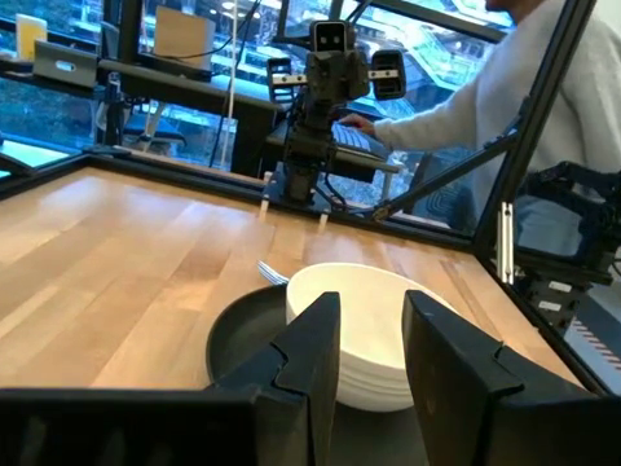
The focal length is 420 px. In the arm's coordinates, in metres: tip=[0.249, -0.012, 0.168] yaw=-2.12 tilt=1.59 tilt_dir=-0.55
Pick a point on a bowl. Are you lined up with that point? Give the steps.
Bowl: pixel (364, 330)
Spot straight below the gripper: below the picture
Gap right in the picture ≈ 0.051 m
Gap up in the picture ≈ 0.223 m
Picture right, in the arm's axes = (cos(yaw), sin(yaw)) = (cos(-2.12), sin(-2.12)) = (-0.522, -0.853)
Picture up, in the arm's axes = (-sin(yaw), cos(yaw)) = (0.853, -0.522)
Move = gap right * picture right + gap up * picture up = 0.051 * (-0.522, -0.853) + 0.223 * (0.853, -0.522) = (0.164, -0.160) m
New position = tip + move = (0.249, -0.012) + (0.164, -0.160) = (0.413, -0.172) m
Distance to move = sqrt(0.164^2 + (-0.160)^2) = 0.229 m
Lined up (within 0.02 m)? 0.229 >= 0.02, so no
